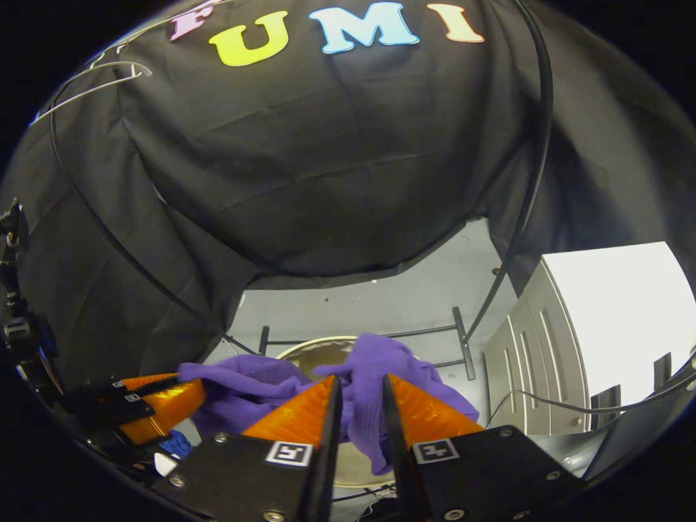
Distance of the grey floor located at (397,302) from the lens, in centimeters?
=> Approx. 99.7 cm.
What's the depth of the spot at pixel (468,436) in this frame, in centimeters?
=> Approx. 6.3 cm.
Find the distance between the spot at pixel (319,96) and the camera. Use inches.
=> Approx. 27.2 in.
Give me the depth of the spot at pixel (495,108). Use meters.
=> Approx. 0.705 m.
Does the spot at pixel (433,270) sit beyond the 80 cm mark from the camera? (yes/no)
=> Yes.
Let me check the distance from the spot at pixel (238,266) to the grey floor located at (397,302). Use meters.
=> Approx. 0.766 m.
